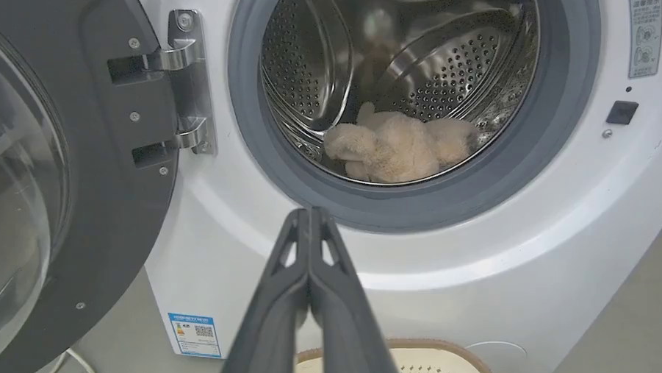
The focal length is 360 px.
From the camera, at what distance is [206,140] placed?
37.7cm

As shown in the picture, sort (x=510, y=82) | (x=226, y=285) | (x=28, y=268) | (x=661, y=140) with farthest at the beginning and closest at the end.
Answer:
(x=510, y=82)
(x=226, y=285)
(x=661, y=140)
(x=28, y=268)

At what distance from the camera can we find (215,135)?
1.233 feet

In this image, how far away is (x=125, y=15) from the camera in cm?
25.3

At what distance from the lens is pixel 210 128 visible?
1.204ft

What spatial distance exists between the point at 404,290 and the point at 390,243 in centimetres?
6.6

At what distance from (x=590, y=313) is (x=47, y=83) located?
63.3cm

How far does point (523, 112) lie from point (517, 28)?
35.9cm

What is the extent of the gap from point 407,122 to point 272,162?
230 mm

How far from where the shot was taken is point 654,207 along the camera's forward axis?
1.227 feet

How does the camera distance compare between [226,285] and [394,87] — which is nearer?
[226,285]

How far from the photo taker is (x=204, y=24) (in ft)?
1.05

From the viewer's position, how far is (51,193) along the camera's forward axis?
10.31 inches

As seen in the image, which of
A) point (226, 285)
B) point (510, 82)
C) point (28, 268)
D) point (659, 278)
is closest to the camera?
point (28, 268)

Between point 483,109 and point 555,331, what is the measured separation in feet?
1.36

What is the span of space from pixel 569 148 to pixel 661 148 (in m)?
0.08

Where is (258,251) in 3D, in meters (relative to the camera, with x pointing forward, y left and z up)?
(0.438, 0.093, -0.081)

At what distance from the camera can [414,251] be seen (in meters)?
0.45

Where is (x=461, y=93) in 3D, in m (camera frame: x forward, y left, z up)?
(0.742, -0.260, 0.189)

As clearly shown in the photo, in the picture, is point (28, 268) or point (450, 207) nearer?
point (28, 268)

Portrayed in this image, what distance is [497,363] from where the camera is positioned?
53.8 centimetres

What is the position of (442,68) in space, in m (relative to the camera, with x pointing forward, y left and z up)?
(0.717, -0.215, 0.232)
